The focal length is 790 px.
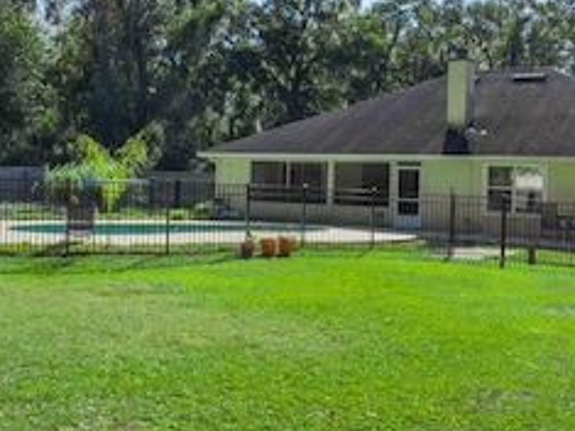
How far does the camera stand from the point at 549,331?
7.98 meters

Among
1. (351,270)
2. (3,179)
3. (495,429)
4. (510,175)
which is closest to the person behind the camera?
(495,429)

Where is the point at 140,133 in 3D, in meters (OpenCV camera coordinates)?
(-6.96, -3.95, 37.55)

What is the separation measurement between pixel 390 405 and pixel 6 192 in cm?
2478

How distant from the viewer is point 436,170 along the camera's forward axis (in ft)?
72.8

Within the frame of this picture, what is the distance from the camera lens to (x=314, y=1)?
42515mm

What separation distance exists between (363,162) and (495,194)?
4.19 m

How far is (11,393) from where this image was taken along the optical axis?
17.8 feet

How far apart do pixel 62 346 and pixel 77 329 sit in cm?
75

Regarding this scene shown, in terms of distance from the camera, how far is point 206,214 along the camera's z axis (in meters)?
25.3

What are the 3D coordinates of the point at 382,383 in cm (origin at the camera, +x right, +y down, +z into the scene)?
(72, 124, 588)

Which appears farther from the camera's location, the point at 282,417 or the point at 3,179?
the point at 3,179

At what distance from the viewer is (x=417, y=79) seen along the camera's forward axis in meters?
43.7

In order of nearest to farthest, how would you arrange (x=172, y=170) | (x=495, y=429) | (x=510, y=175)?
(x=495, y=429) < (x=510, y=175) < (x=172, y=170)

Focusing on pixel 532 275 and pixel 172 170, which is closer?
pixel 532 275

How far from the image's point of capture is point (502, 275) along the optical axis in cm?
1247

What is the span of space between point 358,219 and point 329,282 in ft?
40.2

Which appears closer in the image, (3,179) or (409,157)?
(409,157)

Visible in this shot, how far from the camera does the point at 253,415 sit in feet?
16.4

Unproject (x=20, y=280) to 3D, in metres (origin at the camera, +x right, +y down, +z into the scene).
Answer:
(-3.72, 0.89, 11.13)

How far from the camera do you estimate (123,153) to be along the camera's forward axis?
30.9 meters

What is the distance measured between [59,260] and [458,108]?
13665mm

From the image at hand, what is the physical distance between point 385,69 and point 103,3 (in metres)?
15.6
